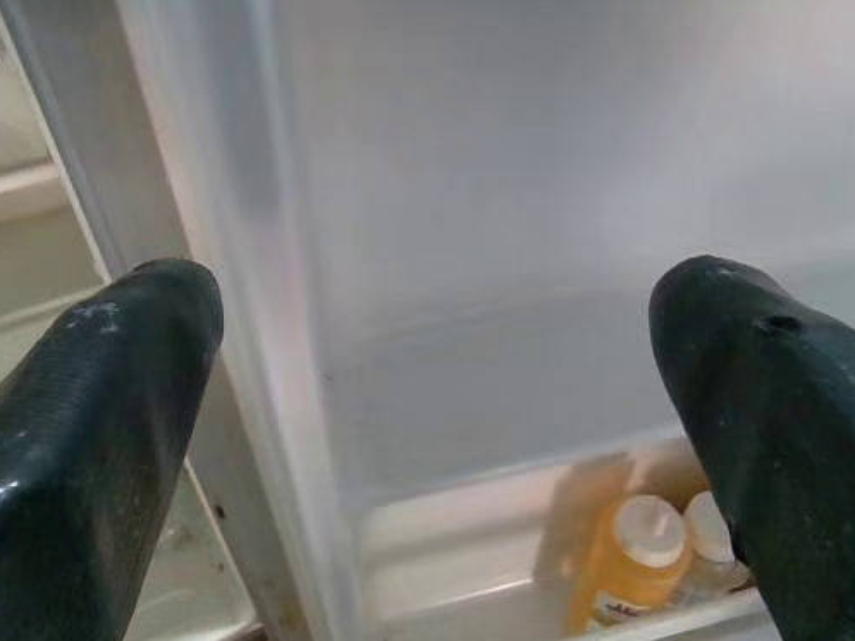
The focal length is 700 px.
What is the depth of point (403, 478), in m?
0.232
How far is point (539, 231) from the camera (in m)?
0.252
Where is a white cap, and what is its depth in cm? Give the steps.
Pixel: (651, 533)
Endpoints: (622, 503), (678, 559)
Size in the image = √((678 − 622)² + (559 − 503)²) = 79 px
Real size ≈ 4.5 cm
Distance from the camera = focal length × real size ÷ size in the image = 700 × 4.5 ÷ 79 = 39.9 cm
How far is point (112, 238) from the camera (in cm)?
18.1
